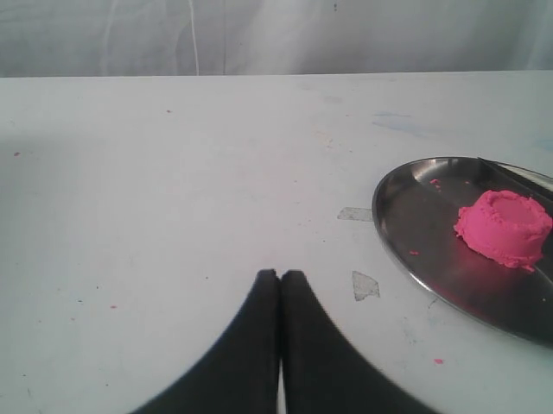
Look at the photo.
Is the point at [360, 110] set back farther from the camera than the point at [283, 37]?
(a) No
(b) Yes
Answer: a
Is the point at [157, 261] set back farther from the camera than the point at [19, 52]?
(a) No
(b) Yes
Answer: a
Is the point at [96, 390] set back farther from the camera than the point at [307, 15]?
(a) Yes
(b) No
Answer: b
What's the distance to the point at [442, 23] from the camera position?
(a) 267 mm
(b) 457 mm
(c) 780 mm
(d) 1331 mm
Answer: c
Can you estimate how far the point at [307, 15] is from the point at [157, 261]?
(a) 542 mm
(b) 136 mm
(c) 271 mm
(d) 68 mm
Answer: a
